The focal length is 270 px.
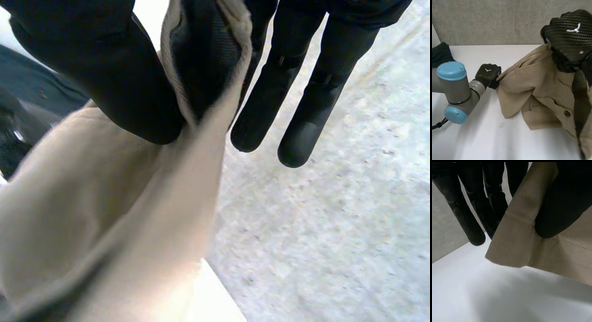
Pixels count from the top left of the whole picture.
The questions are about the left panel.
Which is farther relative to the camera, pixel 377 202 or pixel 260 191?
pixel 260 191

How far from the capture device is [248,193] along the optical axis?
2.558 ft

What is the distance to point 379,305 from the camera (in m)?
0.61

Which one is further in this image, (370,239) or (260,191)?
(260,191)

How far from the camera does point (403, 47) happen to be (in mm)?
684

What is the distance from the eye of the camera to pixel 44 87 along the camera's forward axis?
0.69 metres

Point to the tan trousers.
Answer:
[202,135]

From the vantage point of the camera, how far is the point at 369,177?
2.185ft

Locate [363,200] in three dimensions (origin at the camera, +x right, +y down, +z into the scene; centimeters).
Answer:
(38.0, 10.7, 66.3)

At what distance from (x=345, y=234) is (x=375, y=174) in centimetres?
17.0

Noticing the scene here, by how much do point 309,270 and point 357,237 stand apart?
14.7 cm

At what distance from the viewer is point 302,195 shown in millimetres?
722

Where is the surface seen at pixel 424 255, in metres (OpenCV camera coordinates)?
(0.483, 0.222, 0.599)

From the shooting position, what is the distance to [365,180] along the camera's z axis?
668 millimetres

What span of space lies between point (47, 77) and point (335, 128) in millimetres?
802

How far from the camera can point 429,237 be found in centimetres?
60.0

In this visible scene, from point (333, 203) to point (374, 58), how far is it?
1.340 feet
